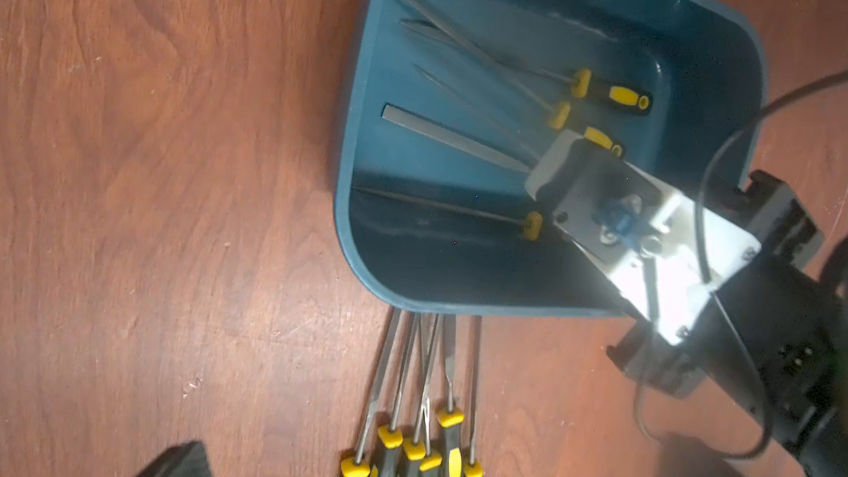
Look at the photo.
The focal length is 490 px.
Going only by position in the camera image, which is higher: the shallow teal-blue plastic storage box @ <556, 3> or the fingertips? In the camera image, the shallow teal-blue plastic storage box @ <556, 3> appears higher than the fingertips.
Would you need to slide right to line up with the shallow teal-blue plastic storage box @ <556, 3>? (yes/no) Yes
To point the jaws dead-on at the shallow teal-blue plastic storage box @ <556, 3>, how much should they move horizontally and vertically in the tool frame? Move the gripper 2.7 in to the right and 1.7 in up.
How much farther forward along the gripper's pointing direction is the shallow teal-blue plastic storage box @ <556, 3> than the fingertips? 9.3 in in the pointing direction.
